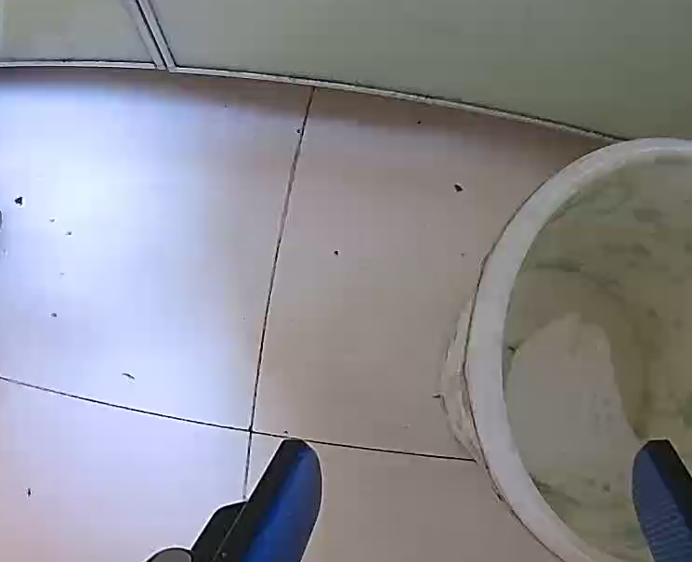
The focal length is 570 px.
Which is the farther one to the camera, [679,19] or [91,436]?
[91,436]

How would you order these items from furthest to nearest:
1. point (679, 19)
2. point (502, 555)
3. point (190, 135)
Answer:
point (190, 135) → point (502, 555) → point (679, 19)

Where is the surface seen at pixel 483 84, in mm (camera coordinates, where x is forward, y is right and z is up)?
(302, 74, 112)

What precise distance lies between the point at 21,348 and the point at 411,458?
0.829 ft

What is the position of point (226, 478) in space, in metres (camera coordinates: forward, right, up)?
(0.309, -0.072, -0.110)

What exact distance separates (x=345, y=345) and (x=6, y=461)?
23.8cm

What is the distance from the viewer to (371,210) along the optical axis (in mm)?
330

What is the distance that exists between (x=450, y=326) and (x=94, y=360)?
21.3cm

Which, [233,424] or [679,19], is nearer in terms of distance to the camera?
[679,19]

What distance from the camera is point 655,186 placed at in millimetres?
206

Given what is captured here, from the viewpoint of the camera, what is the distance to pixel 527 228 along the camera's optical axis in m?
0.182

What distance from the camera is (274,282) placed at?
0.325m

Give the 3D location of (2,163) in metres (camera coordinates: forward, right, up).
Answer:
(0.339, -0.244, 0.081)

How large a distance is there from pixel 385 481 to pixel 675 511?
0.814 feet

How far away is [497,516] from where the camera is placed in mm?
304

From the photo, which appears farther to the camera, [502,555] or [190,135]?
[190,135]

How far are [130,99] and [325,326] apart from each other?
0.641 feet

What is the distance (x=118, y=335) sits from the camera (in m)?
0.321

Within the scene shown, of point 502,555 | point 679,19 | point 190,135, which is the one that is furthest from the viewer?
point 190,135

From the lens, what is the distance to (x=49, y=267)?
0.327 m

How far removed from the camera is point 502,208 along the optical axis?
33.0 centimetres

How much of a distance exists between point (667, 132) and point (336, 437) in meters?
0.267

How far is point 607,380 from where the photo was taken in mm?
299
